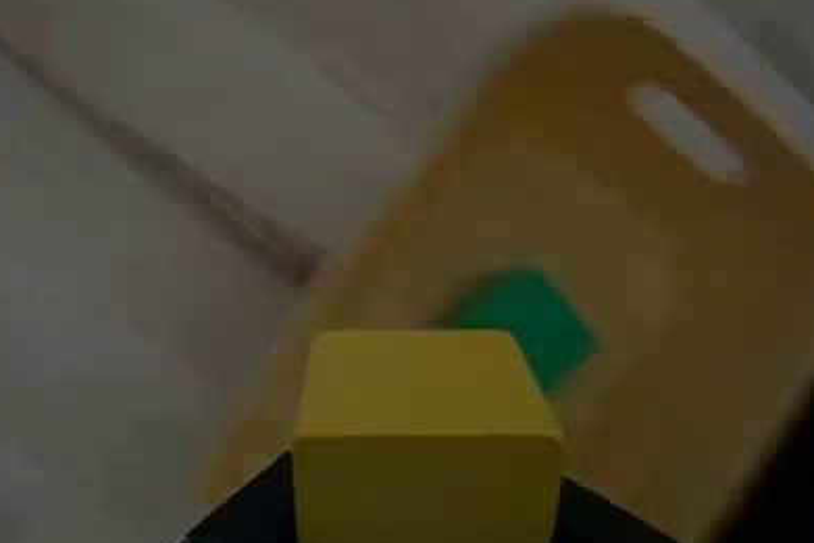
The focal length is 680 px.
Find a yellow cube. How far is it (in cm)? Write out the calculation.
Position in the image: (423, 477)
Edge pixels: (294, 482), (558, 482)
Span in pixels = 558 − 294 = 264 px
Real span ≈ 3.2 cm
Depth = focal length × real span ÷ span in pixels = 680 × 3.2 ÷ 264 = 8.2 cm
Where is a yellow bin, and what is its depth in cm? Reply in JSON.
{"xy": [719, 217], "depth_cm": 18.0}
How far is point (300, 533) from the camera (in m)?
0.08
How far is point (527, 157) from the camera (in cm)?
19.6
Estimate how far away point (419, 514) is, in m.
0.08
